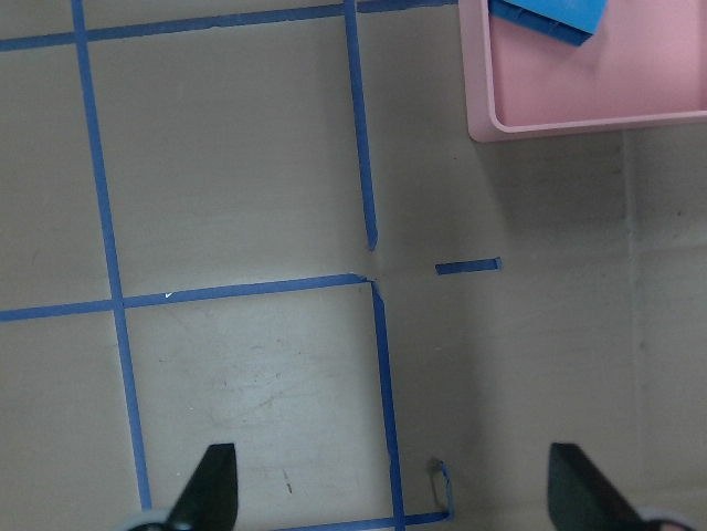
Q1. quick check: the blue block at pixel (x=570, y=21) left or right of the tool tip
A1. Right.

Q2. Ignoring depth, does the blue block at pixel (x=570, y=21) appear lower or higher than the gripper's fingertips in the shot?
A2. Higher.

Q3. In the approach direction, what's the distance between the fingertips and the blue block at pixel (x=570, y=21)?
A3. 29.3 cm.

